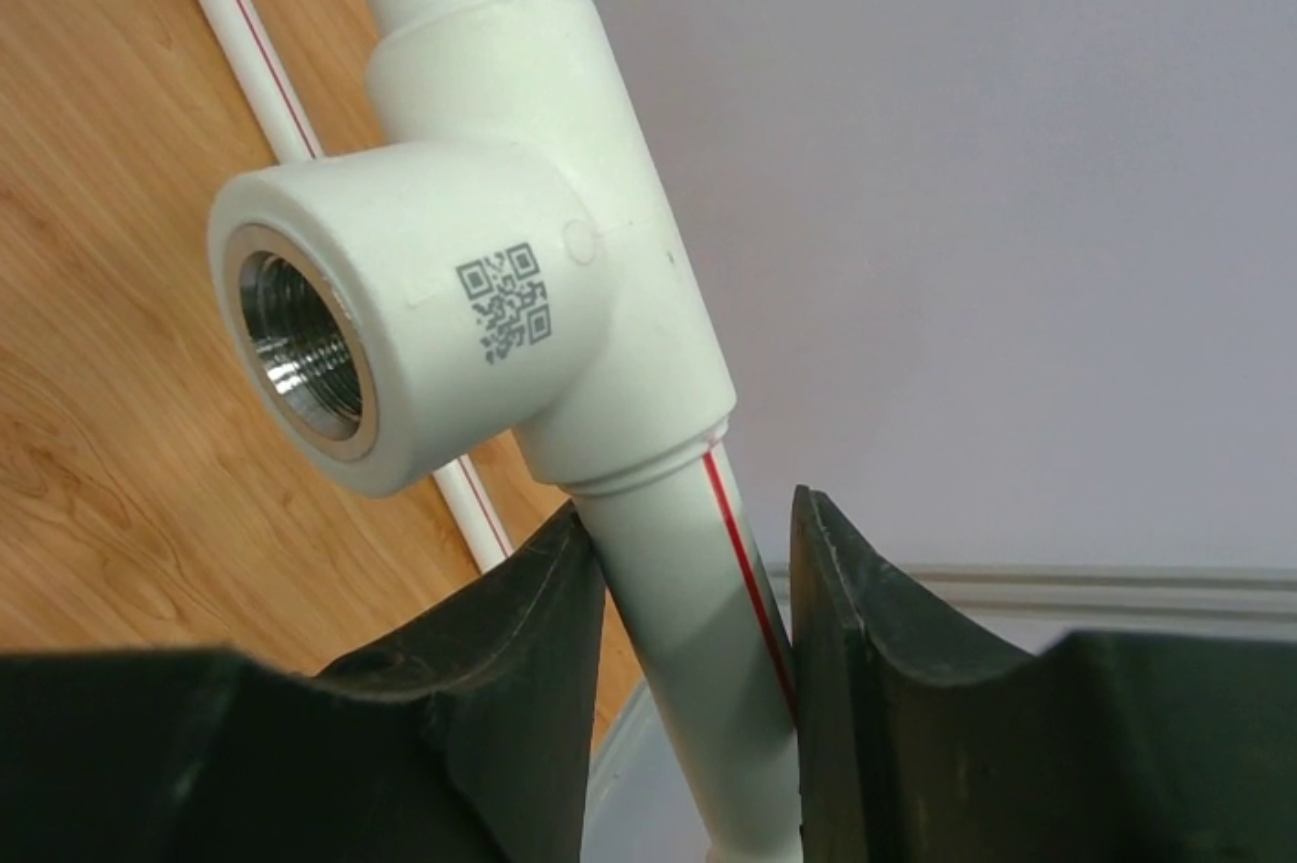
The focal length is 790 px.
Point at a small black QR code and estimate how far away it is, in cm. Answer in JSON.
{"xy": [503, 286], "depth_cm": 8.8}
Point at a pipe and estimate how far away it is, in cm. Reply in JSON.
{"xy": [251, 53], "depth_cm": 44.0}
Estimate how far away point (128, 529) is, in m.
0.387
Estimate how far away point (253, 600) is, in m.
0.429
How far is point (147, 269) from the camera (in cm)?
40.3
